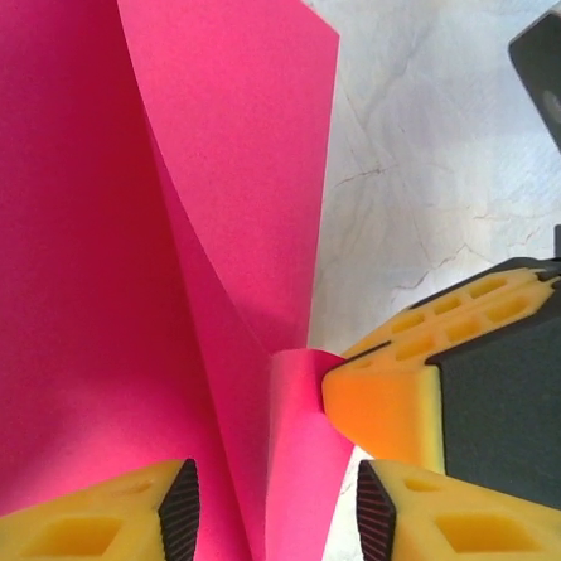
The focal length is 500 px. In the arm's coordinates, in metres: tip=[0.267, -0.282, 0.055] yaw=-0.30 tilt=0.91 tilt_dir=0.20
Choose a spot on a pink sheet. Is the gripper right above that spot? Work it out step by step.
Pink sheet: at (151, 127)
Spot straight below the gripper: (164, 442)
Gap right in the image ~ -0.003 m
Gap up in the image ~ 0.072 m
Image right, in the arm's axes = (cos(yaw), sin(yaw)) = (cos(-0.30), sin(-0.30)) = (0.955, -0.296)
Image up, in the arm's axes = (-sin(yaw), cos(yaw)) = (0.296, 0.955)
Move = gap right * image right + gap up * image up = -0.003 * (0.955, -0.296) + 0.072 * (0.296, 0.955) = (0.018, 0.070) m
Goal = tip + move = (0.267, -0.282) + (0.018, 0.070) = (0.285, -0.212) m
Distance to move = sqrt(0.018**2 + 0.070**2) = 0.072 m
Lined up (within 0.02 m)? 0.072 >= 0.02, so no
